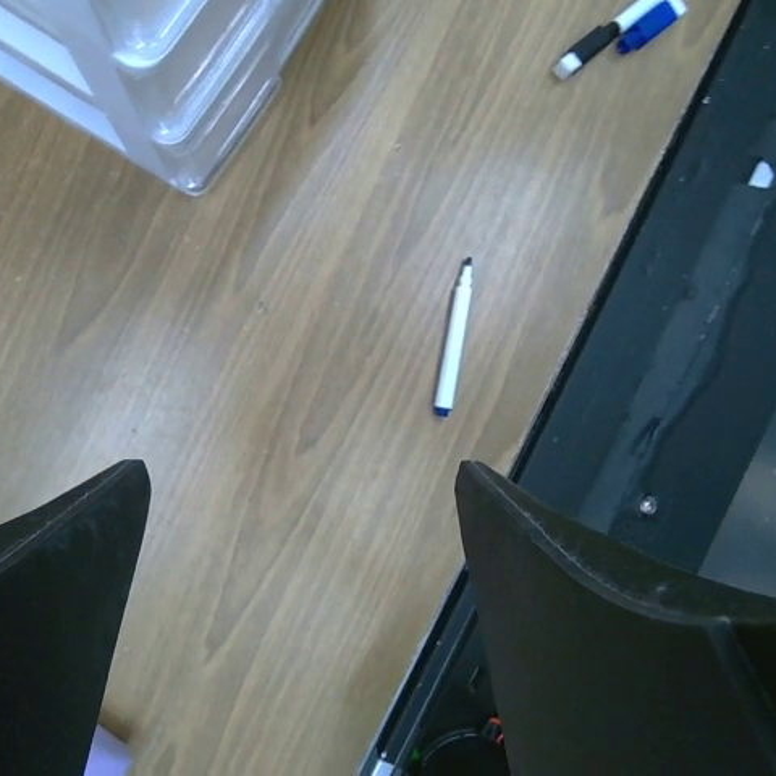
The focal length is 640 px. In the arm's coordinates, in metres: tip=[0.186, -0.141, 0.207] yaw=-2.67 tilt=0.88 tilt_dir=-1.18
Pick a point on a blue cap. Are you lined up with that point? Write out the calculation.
Blue cap: at (641, 31)
Going straight down, the gripper lands at: (282, 432)
Gap right in the image: about 0.198 m
Gap up in the image: about 0.220 m
Image right, in the arm's axes = (cos(yaw), sin(yaw)) = (cos(-2.67), sin(-2.67)) = (-0.891, -0.454)
Image up, in the arm's axes = (-sin(yaw), cos(yaw)) = (0.454, -0.891)
Move = gap right * image right + gap up * image up = 0.198 * (-0.891, -0.454) + 0.220 * (0.454, -0.891) = (-0.077, -0.286) m
Target = tip + move = (0.186, -0.141) + (-0.077, -0.286) = (0.109, -0.427) m
Distance to move = sqrt((-0.077)^2 + (-0.286)^2) = 0.296 m
Lined up (within 0.02 m)? 0.296 >= 0.02, so no
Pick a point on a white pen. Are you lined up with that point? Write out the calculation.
White pen: at (461, 298)
Going straight down, the gripper lands at: (282, 432)
Gap right in the image: about 0.096 m
Gap up in the image: about 0.072 m
Image right, in the arm's axes = (cos(yaw), sin(yaw)) = (cos(-2.67), sin(-2.67)) = (-0.891, -0.454)
Image up, in the arm's axes = (-sin(yaw), cos(yaw)) = (0.454, -0.891)
Move = gap right * image right + gap up * image up = 0.096 * (-0.891, -0.454) + 0.072 * (0.454, -0.891) = (-0.053, -0.108) m
Target = tip + move = (0.186, -0.141) + (-0.053, -0.108) = (0.133, -0.249) m
Distance to move = sqrt((-0.053)^2 + (-0.108)^2) = 0.120 m
Lined up (within 0.02 m)? 0.120 >= 0.02, so no
